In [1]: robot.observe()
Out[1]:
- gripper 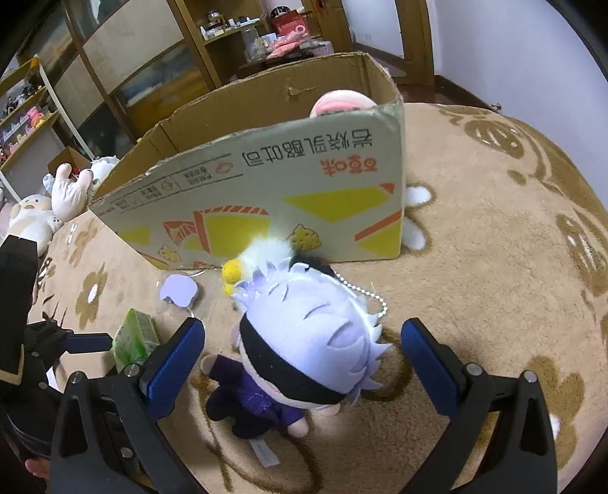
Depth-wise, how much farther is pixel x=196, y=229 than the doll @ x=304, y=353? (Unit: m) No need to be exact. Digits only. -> 0.06
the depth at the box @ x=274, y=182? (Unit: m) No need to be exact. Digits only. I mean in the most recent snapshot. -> 0.11
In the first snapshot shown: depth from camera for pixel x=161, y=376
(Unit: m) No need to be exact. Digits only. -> 0.06
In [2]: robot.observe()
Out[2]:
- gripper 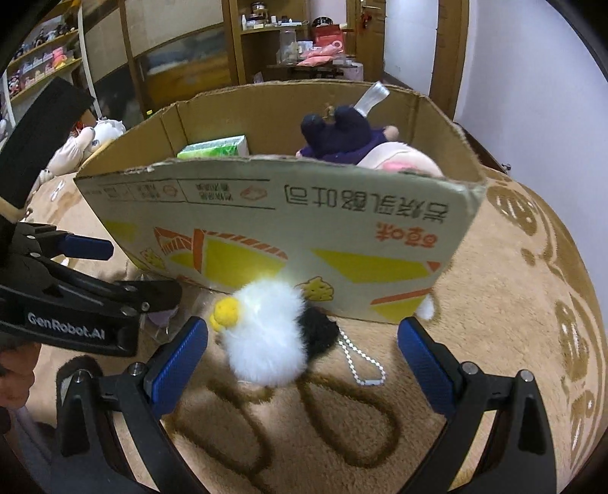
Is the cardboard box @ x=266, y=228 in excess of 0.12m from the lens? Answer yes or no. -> No.
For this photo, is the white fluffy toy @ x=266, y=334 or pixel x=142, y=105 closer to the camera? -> white fluffy toy @ x=266, y=334
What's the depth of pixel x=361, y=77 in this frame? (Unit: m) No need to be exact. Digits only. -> 1.07
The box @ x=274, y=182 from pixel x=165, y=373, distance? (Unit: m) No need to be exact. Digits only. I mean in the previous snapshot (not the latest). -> 0.10
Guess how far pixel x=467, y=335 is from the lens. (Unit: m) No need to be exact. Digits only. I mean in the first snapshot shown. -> 0.11
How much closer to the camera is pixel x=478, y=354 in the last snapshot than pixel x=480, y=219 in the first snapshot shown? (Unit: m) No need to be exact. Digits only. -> 0.03
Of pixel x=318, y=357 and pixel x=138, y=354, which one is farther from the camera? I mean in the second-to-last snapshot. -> pixel x=138, y=354
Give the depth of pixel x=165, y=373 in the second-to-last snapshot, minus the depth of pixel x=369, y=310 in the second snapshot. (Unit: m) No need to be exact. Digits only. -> -0.07
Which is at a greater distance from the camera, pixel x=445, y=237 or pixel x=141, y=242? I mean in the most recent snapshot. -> pixel x=141, y=242
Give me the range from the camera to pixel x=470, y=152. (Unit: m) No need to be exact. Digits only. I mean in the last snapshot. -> 0.07
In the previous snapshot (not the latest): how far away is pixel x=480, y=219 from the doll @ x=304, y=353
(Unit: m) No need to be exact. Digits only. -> 0.17
